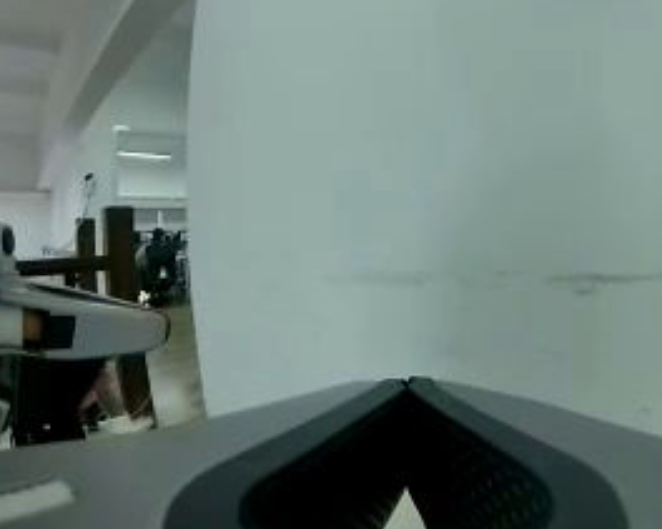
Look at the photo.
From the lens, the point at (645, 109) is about 272 mm away.
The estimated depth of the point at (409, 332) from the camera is 531 mm.
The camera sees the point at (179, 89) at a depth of 4136 mm.
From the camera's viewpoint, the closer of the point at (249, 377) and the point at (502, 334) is the point at (502, 334).
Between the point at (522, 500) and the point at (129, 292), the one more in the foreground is the point at (522, 500).
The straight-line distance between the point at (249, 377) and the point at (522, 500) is 863 mm.
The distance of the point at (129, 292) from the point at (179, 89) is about 3155 mm.
